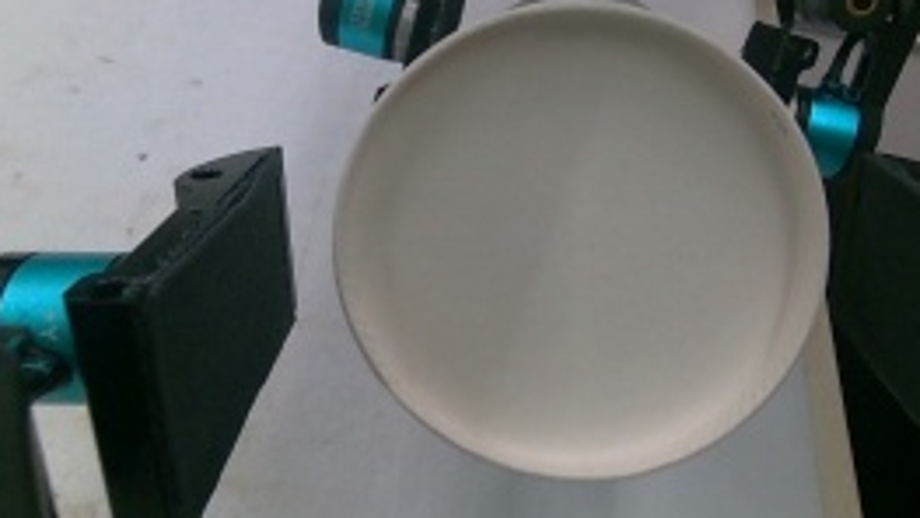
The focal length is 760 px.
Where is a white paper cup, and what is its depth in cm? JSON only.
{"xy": [582, 222], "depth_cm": 8.4}
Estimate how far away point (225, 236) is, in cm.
8.3
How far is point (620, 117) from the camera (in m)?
0.083
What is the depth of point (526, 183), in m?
0.084
